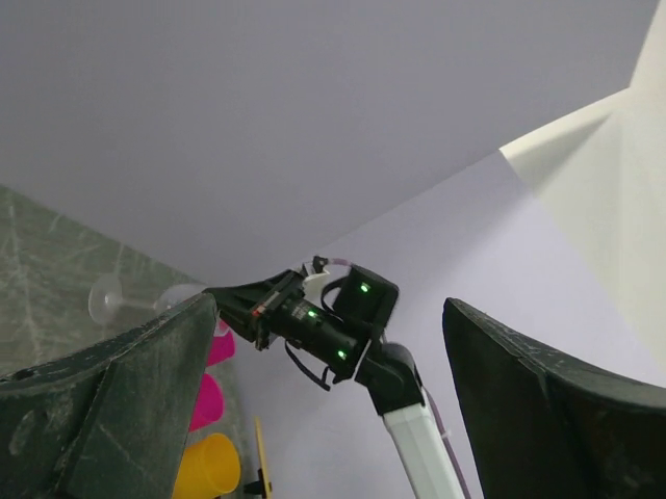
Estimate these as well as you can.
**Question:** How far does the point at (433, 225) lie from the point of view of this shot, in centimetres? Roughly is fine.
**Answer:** 104

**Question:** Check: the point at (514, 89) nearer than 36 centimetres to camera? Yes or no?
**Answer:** no

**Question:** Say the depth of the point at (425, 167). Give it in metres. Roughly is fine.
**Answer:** 1.01

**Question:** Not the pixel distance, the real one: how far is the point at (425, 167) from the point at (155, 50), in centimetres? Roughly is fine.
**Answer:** 65

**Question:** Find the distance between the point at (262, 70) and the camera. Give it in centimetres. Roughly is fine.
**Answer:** 67

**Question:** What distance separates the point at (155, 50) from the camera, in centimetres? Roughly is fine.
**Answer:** 60

